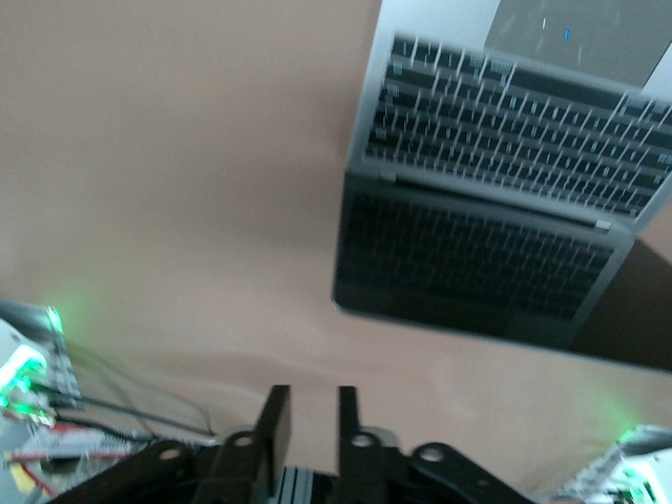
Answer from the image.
Operator: depth of the point at (629, 69)
Roughly is fine.
Robot: I'd estimate 317 mm.
Operator: Checking: how far is the point at (163, 374) from my camera right now? Roughly is fine.
Robot: Around 571 mm.
Operator: What depth would a depth sensor at the camera report for the point at (575, 190)? Roughly is fine.
Robot: Roughly 379 mm from the viewpoint.
Operator: Which is nearer to the camera, would you say: the point at (180, 434) or the point at (579, 330)?
Robot: That's the point at (579, 330).
Operator: For this image, determine the depth of the point at (366, 417). Roughly is fine.
Robot: The depth is 603 mm.
Operator: Quick one: depth of the point at (213, 299)? Roughly is fine.
Robot: Its depth is about 485 mm.
